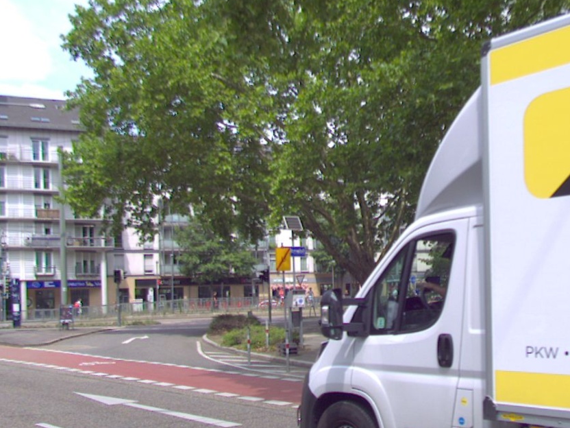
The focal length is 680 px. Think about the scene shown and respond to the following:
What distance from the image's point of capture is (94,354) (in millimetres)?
21498

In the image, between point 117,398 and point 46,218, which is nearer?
point 117,398

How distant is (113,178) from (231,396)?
2102 centimetres

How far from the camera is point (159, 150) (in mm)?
29203

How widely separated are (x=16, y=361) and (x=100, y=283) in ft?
182

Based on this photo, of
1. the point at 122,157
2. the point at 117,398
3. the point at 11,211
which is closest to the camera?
the point at 117,398

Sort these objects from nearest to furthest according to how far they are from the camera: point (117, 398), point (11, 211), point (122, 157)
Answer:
1. point (117, 398)
2. point (122, 157)
3. point (11, 211)

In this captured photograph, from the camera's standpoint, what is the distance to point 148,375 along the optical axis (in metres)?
14.7

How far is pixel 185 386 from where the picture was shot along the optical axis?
41.4 feet

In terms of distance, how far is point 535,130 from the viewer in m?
4.07

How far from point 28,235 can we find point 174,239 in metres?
15.3

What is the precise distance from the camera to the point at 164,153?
1333 inches

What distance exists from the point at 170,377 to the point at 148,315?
133ft

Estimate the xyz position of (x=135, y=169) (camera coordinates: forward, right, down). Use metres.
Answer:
(30.29, -6.17, -1.74)

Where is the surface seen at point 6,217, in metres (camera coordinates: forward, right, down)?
(72.11, -27.11, 0.72)

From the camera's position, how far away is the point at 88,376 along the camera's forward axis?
49.1 feet

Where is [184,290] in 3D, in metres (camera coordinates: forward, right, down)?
(79.67, -11.16, 8.67)

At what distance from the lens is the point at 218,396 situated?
10970 millimetres

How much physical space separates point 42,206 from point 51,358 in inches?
2195

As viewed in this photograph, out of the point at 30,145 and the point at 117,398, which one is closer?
the point at 117,398

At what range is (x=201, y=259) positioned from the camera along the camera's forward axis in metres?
74.5

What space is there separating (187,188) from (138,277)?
4618cm
